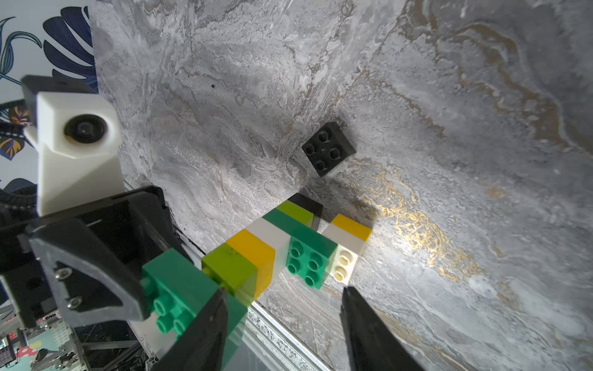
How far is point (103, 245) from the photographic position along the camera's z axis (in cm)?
12.3

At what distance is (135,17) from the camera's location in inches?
13.00

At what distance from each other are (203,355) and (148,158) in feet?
1.380

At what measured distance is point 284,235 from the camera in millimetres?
157

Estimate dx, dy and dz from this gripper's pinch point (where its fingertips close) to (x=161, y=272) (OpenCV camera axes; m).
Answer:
(-0.070, -0.004, 0.018)

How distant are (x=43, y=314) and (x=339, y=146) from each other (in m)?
0.239

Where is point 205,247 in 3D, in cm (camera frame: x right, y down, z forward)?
(-13.9, 10.4, 34.9)

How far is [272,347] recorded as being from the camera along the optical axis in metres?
0.299

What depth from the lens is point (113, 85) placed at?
16.74 inches

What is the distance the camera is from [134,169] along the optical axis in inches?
17.79

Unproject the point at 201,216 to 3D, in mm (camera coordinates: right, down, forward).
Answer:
(-139, 54, 335)

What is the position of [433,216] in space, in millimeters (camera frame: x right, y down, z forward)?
(110, 25, 156)

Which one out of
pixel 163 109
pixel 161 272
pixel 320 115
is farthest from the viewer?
pixel 163 109

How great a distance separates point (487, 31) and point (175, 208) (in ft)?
1.420

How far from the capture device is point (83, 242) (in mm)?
122

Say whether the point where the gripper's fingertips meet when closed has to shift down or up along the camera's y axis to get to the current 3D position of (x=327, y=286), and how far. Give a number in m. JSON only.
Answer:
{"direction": "down", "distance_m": 0.056}

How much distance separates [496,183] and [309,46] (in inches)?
6.65

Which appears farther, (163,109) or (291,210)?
(163,109)

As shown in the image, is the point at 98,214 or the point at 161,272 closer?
the point at 161,272

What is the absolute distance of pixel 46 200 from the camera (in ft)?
0.431

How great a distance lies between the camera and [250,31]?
216 millimetres

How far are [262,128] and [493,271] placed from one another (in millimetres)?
222

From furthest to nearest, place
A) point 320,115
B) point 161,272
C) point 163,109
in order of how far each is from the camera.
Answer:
point 163,109 > point 320,115 > point 161,272

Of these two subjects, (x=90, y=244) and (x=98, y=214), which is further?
(x=98, y=214)

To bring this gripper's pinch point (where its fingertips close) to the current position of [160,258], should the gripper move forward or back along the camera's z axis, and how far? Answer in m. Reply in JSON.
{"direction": "forward", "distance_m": 0.025}

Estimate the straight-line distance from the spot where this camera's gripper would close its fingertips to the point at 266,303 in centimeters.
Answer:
22.4

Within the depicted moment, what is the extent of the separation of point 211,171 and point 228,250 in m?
0.183
